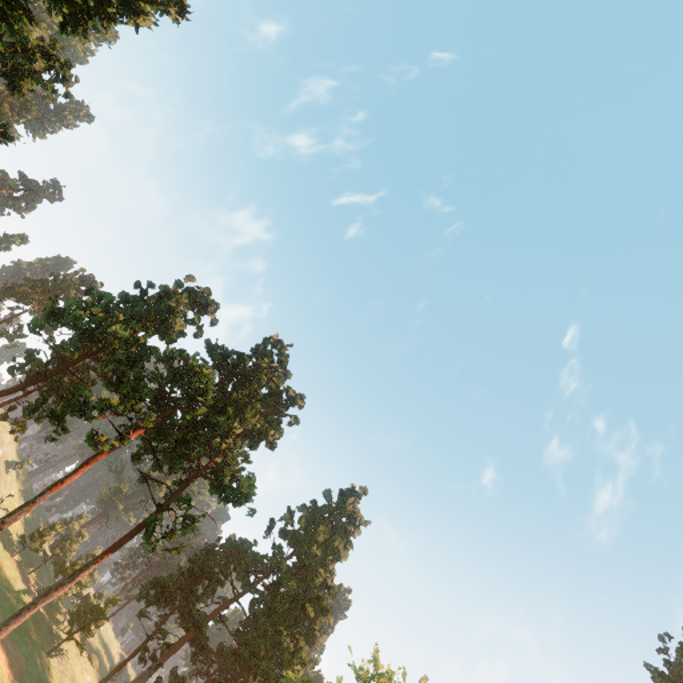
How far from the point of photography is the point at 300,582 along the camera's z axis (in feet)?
175

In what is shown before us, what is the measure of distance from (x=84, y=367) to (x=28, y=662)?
98.7ft

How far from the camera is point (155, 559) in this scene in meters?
70.8

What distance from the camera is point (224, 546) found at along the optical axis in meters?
53.9

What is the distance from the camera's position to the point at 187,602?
1842 inches

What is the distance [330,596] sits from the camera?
50315mm

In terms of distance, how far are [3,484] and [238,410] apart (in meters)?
45.5

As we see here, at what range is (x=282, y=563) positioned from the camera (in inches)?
1990

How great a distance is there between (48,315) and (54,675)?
43.6 m

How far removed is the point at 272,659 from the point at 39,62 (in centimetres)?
6190

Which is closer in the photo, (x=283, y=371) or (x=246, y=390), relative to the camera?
(x=246, y=390)

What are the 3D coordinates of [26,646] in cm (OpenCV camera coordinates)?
(-3326, 3199, 4218)

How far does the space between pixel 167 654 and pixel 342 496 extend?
28.0 metres

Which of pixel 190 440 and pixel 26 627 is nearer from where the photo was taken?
pixel 190 440

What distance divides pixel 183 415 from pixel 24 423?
65.2 feet

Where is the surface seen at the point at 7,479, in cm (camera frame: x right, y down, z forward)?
(-5388, 2223, 6446)

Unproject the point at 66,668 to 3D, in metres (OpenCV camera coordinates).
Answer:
(-33.93, 40.11, 49.59)

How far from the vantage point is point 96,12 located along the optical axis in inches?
1255

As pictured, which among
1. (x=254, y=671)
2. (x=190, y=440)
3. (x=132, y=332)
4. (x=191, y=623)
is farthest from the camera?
(x=191, y=623)

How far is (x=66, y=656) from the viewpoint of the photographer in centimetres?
5102

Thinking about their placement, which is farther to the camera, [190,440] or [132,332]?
[190,440]

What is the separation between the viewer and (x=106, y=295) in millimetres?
37940

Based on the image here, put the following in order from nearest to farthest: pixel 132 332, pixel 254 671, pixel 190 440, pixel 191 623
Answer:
pixel 132 332 → pixel 190 440 → pixel 254 671 → pixel 191 623
